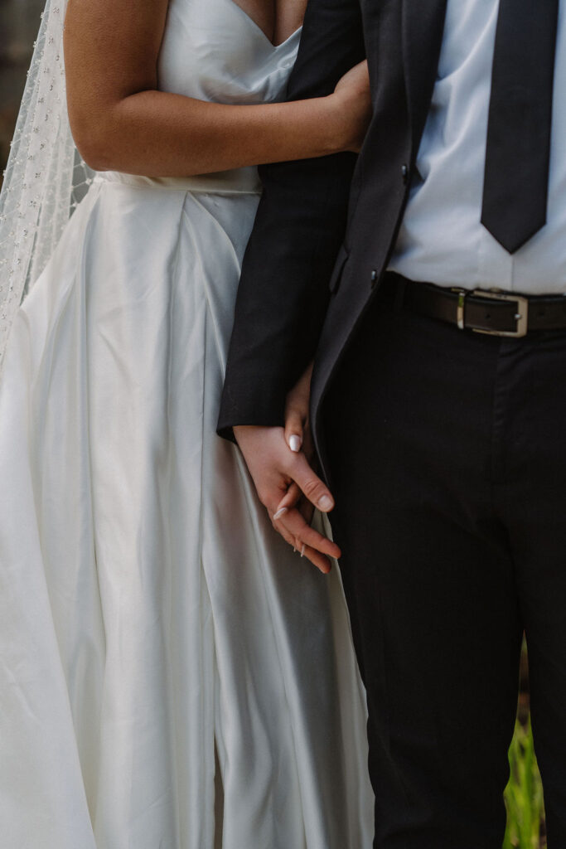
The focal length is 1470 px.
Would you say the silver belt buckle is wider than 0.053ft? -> Yes.
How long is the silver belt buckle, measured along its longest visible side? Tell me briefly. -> Best guess, 0.2ft.
